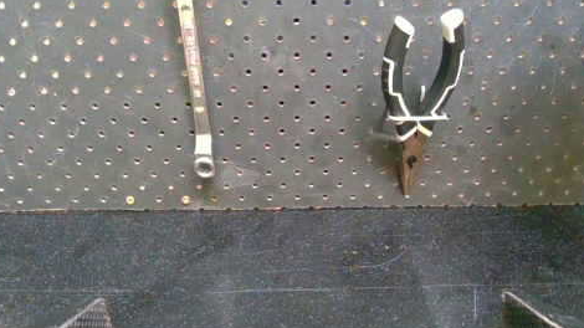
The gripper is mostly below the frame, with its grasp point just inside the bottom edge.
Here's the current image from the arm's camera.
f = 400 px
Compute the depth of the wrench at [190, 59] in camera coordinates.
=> 12.2 inches.
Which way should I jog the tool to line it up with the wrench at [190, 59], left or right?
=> Left.
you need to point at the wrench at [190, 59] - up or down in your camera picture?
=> Up.
